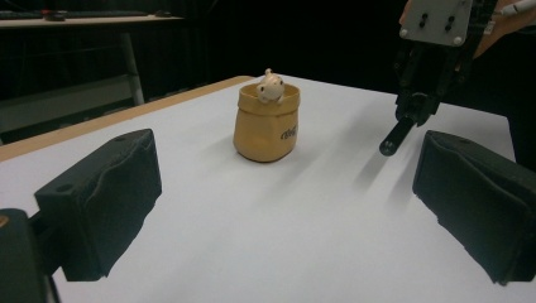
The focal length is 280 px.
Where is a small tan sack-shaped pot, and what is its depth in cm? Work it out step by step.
Pixel: (264, 138)
Endpoints: (237, 121), (298, 124)
Apparent size = √((298 - 237)² + (124 - 121)²) = 61 px
True size ≈ 7.3 cm
Depth = focal length · true size / apparent size = 280 · 7.3 / 61 = 33.5 cm
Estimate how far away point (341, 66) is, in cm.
91.9
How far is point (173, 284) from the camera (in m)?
0.187
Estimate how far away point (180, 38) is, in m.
2.513
